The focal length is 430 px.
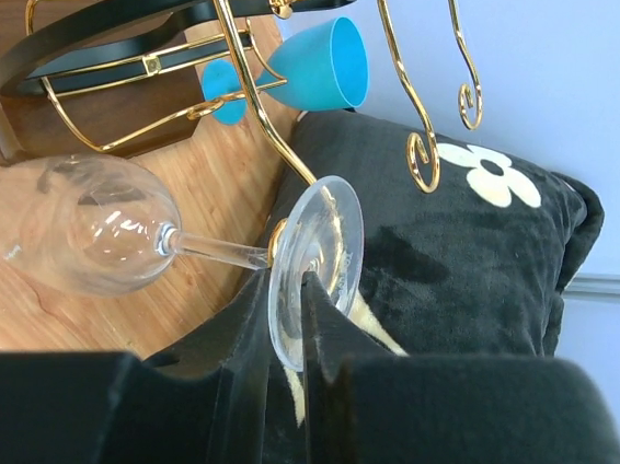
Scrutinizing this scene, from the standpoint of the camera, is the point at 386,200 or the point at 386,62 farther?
the point at 386,62

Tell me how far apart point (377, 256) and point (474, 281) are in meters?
0.09

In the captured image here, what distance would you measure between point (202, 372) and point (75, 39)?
159 millimetres

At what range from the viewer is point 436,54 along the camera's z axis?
21.22 inches

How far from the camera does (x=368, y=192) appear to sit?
440 mm

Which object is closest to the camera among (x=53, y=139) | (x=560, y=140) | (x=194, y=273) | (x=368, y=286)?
(x=53, y=139)

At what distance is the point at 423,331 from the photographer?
35.2 cm

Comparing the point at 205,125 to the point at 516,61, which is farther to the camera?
the point at 516,61

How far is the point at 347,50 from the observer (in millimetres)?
427

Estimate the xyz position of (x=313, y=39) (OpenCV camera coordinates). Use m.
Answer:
(0.004, -0.179, 0.392)

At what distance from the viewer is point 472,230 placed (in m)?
0.41

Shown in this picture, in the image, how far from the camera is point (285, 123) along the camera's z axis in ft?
1.98

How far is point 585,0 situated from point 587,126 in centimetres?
14.8

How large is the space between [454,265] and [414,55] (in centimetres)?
30.9

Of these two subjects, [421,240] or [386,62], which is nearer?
[421,240]

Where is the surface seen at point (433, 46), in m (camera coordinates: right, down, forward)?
(0.156, -0.235, 0.535)

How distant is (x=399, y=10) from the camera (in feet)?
1.72

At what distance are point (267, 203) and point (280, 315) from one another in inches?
17.61

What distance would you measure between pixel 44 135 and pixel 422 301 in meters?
0.33

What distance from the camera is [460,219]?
412 millimetres

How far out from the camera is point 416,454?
30 mm

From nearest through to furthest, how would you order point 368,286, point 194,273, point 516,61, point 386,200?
point 368,286
point 386,200
point 194,273
point 516,61

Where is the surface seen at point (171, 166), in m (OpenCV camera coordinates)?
(-0.142, -0.067, 0.434)
